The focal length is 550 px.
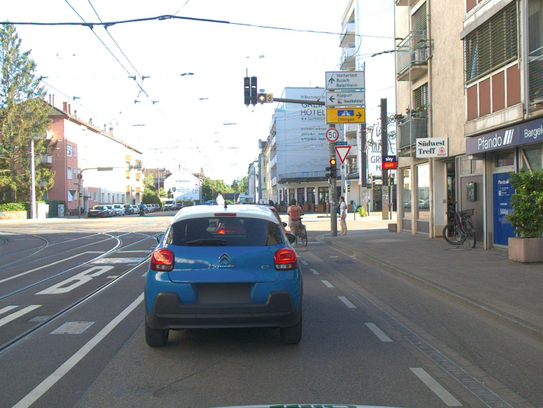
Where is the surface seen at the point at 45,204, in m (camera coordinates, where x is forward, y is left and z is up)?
(61.05, 24.93, -0.10)

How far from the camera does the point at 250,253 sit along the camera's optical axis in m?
5.64

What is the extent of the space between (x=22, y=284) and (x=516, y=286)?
8.88 meters

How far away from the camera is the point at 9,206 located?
58476mm

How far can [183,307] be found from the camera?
5.41m

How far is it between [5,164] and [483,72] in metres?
59.2

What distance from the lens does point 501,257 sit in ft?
40.9

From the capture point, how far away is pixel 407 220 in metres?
22.3

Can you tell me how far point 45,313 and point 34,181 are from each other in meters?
56.4

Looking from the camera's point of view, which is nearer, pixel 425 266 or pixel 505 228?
pixel 425 266

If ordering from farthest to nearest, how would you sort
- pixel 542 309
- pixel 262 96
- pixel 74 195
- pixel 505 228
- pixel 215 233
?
pixel 74 195 > pixel 262 96 > pixel 505 228 > pixel 542 309 > pixel 215 233

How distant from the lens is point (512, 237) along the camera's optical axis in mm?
11767

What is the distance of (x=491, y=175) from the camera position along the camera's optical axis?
14.6 metres

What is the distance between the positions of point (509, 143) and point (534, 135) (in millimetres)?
1057

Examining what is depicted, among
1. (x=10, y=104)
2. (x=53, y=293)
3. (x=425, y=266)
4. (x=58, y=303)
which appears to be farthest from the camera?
(x=10, y=104)

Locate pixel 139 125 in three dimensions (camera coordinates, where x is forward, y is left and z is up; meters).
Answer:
(68.24, 16.30, 9.26)

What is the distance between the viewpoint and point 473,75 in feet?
47.3

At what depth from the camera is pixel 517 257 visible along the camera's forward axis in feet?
38.0

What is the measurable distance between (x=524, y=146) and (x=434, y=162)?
5.85 metres

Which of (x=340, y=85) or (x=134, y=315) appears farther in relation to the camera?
(x=340, y=85)

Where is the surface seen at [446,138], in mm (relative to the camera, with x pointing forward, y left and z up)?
(17435, -5600, 1989)

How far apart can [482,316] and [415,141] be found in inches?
493
